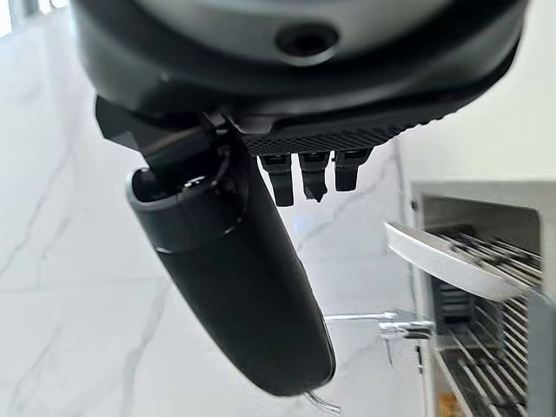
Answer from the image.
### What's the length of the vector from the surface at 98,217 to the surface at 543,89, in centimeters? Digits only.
91.4

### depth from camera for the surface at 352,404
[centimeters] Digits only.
70.5

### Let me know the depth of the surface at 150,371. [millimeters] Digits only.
774

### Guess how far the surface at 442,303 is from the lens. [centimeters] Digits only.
46.6

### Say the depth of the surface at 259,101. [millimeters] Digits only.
50

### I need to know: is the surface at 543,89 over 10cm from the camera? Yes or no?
Yes.

